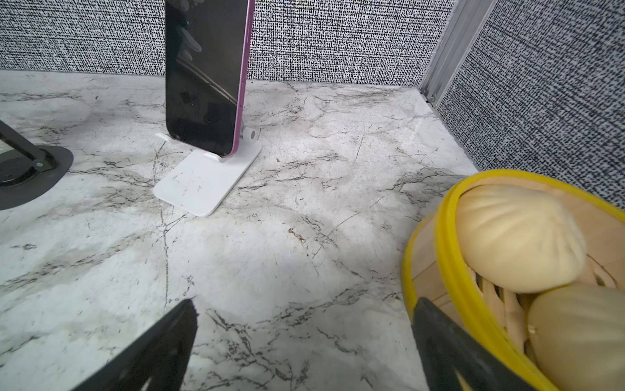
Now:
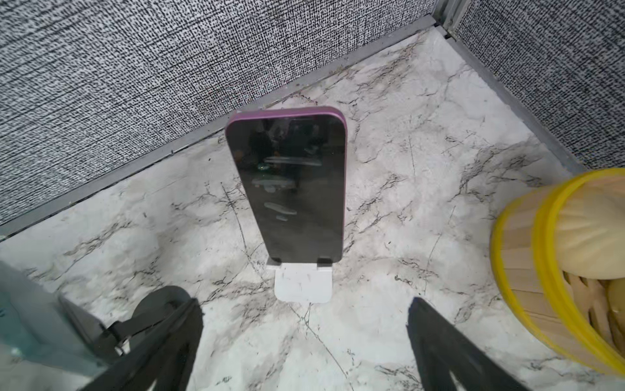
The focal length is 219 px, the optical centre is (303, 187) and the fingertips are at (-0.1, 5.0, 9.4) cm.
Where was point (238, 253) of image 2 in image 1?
[150, 150]
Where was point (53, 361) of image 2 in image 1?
out of view
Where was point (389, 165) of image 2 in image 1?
[335, 146]
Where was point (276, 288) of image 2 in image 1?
[159, 184]
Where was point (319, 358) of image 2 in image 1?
[150, 270]
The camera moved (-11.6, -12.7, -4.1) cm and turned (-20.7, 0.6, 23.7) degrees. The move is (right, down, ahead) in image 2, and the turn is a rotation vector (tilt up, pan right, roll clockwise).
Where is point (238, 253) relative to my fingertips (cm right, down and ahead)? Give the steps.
In image 1: (150, 150)
Lens distortion: small
With the camera's turn undone = (150, 150) rotated by (20.7, -0.6, -23.7) degrees = (116, 137)
Disparity in x = 116 - 238 = -122 px
Pixels from centre = 116 - 303 = -187 px
Depth = (focal length × move right - pixels from centre × move ahead) / disparity = (219 × (-11.6) - (-187) × (-4.1)) / (-122) = (-2540.4 - 766.7) / (-122) = -3307.1 / (-122) = 27.1 cm
Right of the camera ≈ -8.0 cm
Down from the camera ≈ 7.6 cm
Offset = (right, down, depth) - fingertips = (-8.0, 7.6, 27.1) - (-0.1, 5.0, 9.4) = (-7.9, 2.6, 17.7) cm
Between the fingers? no
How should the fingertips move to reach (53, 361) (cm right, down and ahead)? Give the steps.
In image 1: out of view, so can't triangulate
Depth ≈ 10.8 cm
Right of the camera ≈ -12.3 cm
Down from the camera ≈ 8.1 cm
Offset = (right, down, depth) - fingertips = (-12.3, 8.1, 10.8) - (-0.1, 5.0, 9.4) = (-12.2, 3.1, 1.4) cm
Between the fingers? no
